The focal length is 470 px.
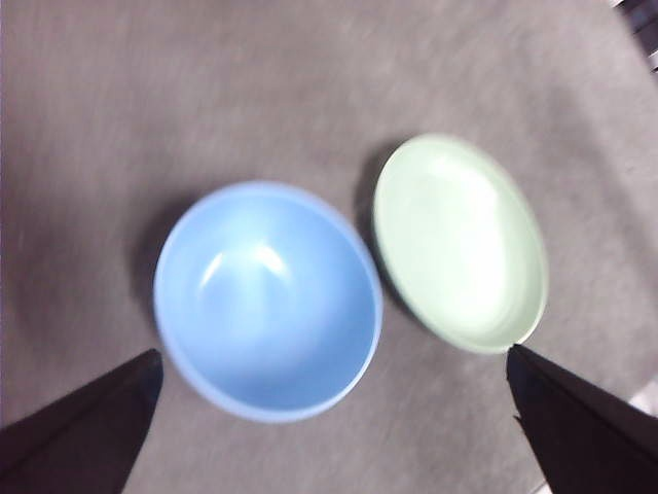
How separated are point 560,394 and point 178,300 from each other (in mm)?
223

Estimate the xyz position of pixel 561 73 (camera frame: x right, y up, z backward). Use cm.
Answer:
(31.9, 24.6, -66.5)

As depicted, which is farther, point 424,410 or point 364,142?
point 364,142

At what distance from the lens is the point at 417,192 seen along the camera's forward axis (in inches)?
16.54

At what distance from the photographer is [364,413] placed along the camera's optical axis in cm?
33.0

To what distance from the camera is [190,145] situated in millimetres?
327

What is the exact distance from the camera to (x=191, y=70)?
13.72 inches

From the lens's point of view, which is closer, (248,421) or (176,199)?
(248,421)

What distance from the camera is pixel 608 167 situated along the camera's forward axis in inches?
25.41

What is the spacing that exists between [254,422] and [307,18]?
1.155 feet

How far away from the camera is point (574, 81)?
0.678m

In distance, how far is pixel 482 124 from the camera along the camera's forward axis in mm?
522

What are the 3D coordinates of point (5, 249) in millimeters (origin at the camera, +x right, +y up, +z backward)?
(-177, -1, -250)

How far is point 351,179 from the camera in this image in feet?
1.287

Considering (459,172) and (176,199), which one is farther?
(459,172)

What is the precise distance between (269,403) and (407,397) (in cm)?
13.3

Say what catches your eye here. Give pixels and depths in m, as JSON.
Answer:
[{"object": "bowl", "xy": [266, 298], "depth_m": 0.313}, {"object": "plate", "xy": [461, 242], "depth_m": 0.430}]

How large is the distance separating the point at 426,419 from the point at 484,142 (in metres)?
0.307
